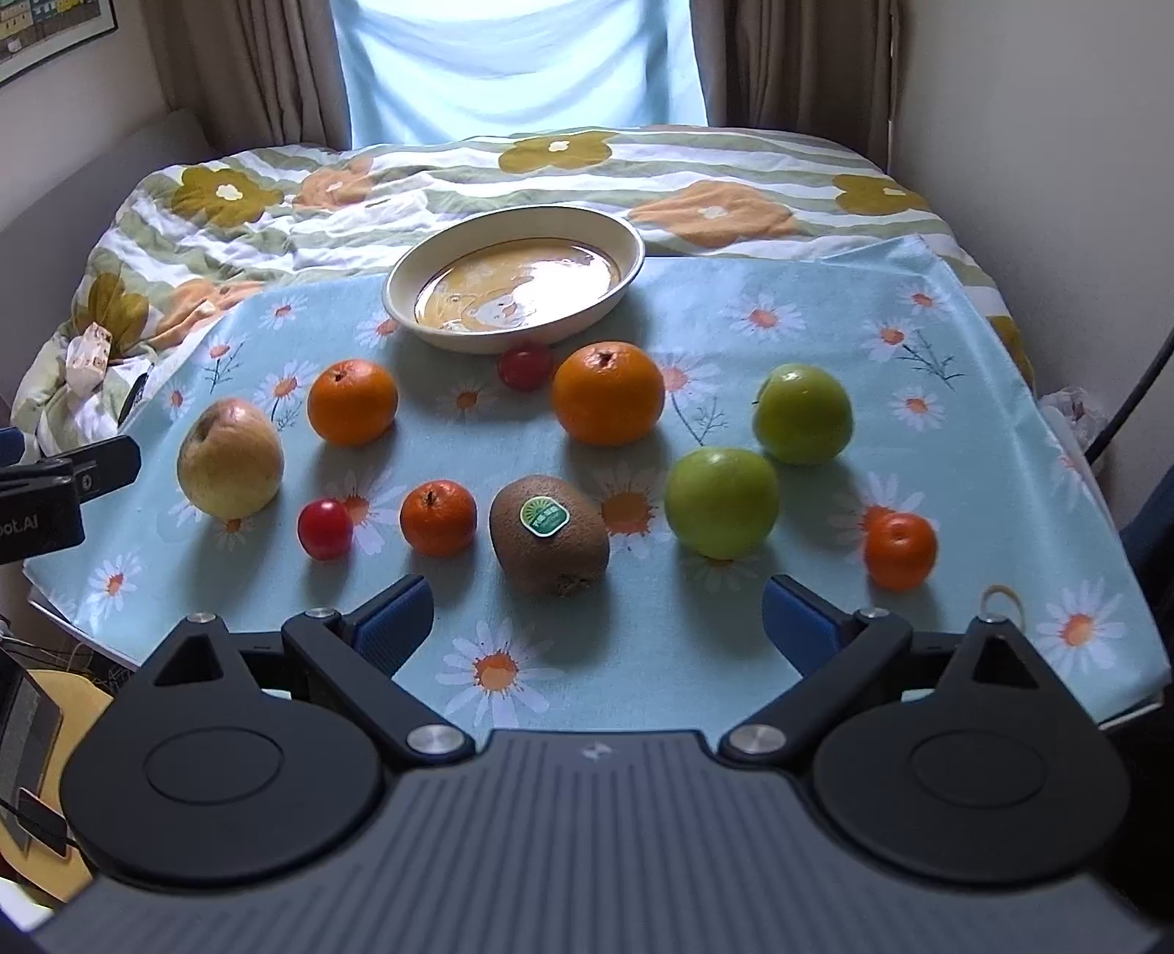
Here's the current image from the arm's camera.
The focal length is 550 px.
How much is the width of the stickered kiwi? 5.0 centimeters
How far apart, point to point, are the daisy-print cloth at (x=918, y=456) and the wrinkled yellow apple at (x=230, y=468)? 39.5 centimeters
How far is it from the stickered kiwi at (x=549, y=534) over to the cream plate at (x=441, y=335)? 17.1 centimeters
